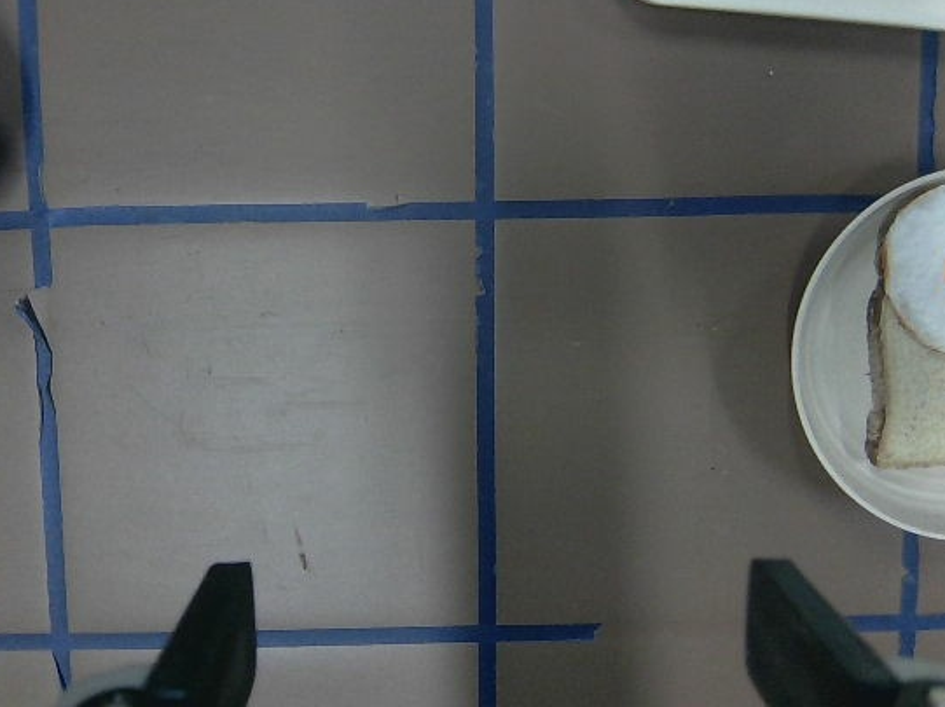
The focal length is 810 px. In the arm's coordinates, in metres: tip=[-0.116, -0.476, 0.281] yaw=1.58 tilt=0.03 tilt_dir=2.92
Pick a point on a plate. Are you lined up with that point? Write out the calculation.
Plate: pixel (937, 501)
Where the gripper would land: (450, 356)
Error right in the picture ≈ 0.269 m
Error up in the picture ≈ -0.083 m
Picture right, in the arm's axes = (cos(yaw), sin(yaw)) = (cos(1.58), sin(1.58)) = (-0.009, 1.000)
Picture up, in the arm's axes = (-sin(yaw), cos(yaw)) = (-1.000, -0.009)
Move = error right × picture right + error up × picture up = 0.269 × (-0.009, 1.000) + (-0.083) × (-1.000, -0.009) = (0.081, 0.270) m
New position = tip + move = (-0.116, -0.476) + (0.081, 0.270) = (-0.035, -0.206) m
Distance to move = √(0.081² + 0.270²) = 0.282 m
Lined up (within 0.02 m)? 0.282 ≥ 0.02, so no
